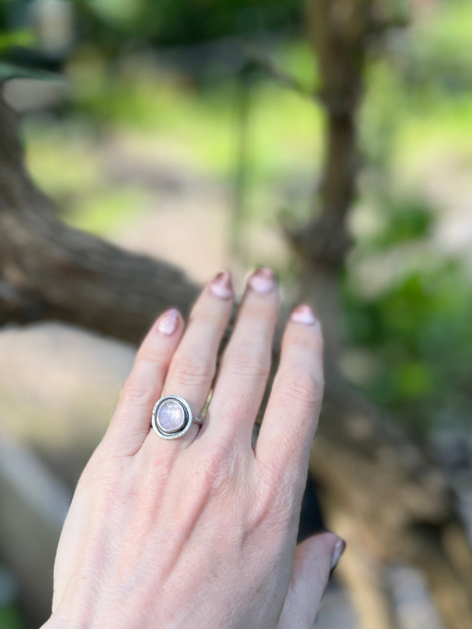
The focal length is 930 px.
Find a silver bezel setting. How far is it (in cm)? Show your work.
Position in the image: (186, 411)
Edges: (163, 438), (180, 397)
Size in pixels = √((180 - 163)² + (438 - 397)²) = 44 px
Physical size ≈ 1.7 cm
Distance = focal length · physical size / size in pixels = 930 · 1.7 / 44 = 35.9 cm
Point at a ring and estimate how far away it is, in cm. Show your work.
Position in the image: (172, 417)
Edges: (152, 415), (202, 420)
Size in pixels = √((202 - 152)² + (420 - 415)²) = 50 px
Physical size ≈ 1.9 cm
Distance = focal length · physical size / size in pixels = 930 · 1.9 / 50 = 35.3 cm
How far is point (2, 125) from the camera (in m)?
0.416
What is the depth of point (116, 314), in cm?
47.2
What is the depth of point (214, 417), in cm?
36.3
